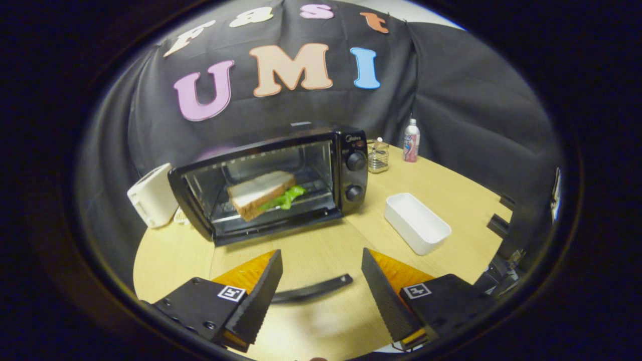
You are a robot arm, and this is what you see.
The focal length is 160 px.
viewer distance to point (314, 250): 25.1 cm
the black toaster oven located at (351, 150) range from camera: 24.8 cm
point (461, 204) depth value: 35.0 cm
